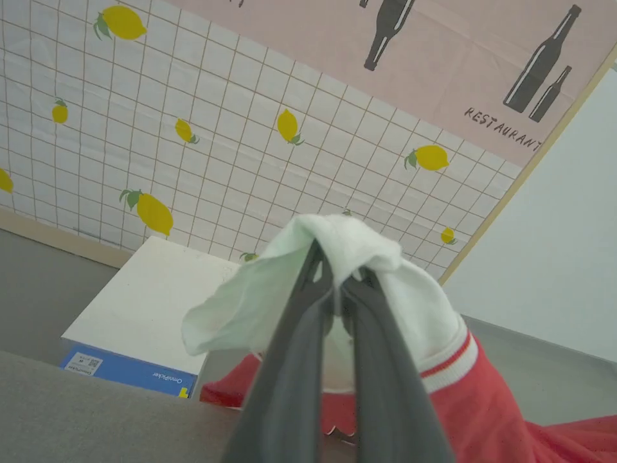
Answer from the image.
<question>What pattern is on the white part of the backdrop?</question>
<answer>Yellow lemons on a grid</answer>
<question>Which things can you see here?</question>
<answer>A white and red cloth, a white box with a blue side, dark gripper fingers, a grey surface and a backdrop printed with fruit and bottles are in view.</answer>
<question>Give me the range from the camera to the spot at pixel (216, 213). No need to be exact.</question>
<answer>70 centimetres</answer>
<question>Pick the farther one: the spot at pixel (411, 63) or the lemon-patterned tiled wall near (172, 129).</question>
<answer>the lemon-patterned tiled wall near (172, 129)</answer>
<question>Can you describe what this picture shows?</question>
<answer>A gripper is at a bunched white and red cloth above a grey surface, with a white and blue box and a decorated backdrop behind it.</answer>
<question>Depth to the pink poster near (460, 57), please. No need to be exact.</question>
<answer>51 centimetres</answer>
